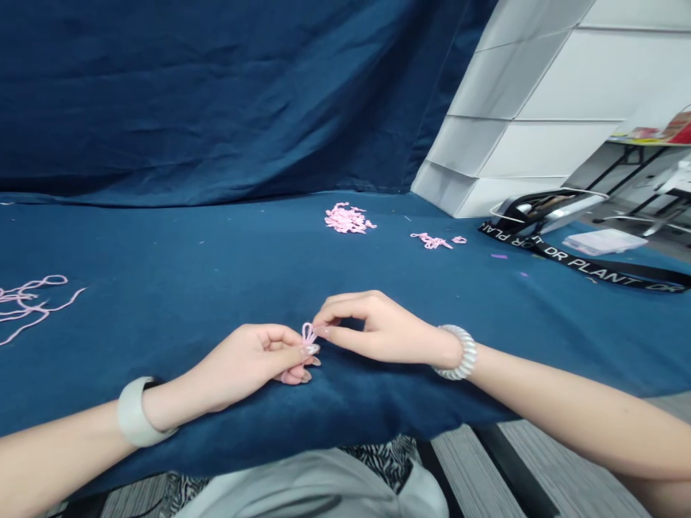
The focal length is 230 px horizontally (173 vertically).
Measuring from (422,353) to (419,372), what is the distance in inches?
3.21

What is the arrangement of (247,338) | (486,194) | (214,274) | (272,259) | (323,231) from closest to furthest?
(247,338) → (214,274) → (272,259) → (323,231) → (486,194)

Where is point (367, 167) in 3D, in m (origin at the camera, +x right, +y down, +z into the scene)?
(0.059, -0.350, 0.668)

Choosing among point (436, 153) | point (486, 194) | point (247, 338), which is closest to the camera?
point (247, 338)

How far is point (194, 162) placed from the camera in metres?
0.490

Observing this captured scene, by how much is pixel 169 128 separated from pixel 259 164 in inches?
7.82

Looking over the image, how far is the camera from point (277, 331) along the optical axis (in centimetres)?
21.6

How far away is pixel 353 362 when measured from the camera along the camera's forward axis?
0.245m

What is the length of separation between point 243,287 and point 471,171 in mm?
562

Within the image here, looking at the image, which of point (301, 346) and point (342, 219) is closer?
point (301, 346)

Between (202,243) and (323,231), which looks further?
(323,231)

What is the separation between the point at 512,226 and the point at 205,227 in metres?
0.641

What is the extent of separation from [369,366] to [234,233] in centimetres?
39.3

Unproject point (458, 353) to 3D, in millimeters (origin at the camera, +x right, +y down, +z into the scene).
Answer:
(90, 102, 203)

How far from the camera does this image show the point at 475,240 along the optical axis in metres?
0.528

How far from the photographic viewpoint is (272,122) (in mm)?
476

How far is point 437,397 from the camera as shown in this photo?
0.234 metres

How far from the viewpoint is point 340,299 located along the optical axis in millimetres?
222

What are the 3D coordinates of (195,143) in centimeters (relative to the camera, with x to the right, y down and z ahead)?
(-33.6, -34.5, 45.9)

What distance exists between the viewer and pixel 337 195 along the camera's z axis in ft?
2.250

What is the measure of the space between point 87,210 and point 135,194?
0.129 m

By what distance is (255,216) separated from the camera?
1.716 feet
